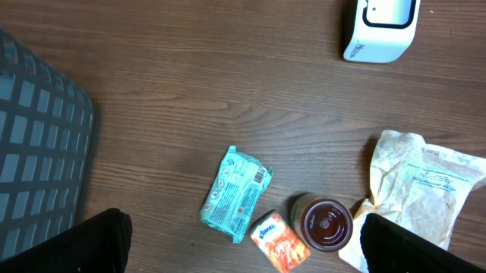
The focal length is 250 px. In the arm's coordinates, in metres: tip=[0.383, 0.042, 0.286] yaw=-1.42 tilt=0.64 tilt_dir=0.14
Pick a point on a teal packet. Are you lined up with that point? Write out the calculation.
Teal packet: at (241, 180)
Spot straight below the gripper: (241, 193)
Offset right in the image ~ 0.001 m
Offset up in the image ~ 0.019 m
Image right, in the arm's axes = (cos(yaw), sin(yaw)) = (cos(-1.42), sin(-1.42)) = (0.150, -0.989)
Image up, in the arm's axes = (-sin(yaw), cos(yaw)) = (0.989, 0.150)
Move = offset right * image right + offset up * image up = 0.001 * (0.150, -0.989) + 0.019 * (0.989, 0.150) = (0.019, 0.002) m
New position = tip + move = (0.383, 0.042) + (0.019, 0.002) = (0.402, 0.044) m
Length of the move = sqrt(0.019**2 + 0.002**2) = 0.019 m
Lined up (within 0.02 m)? 0.019 < 0.02, so yes
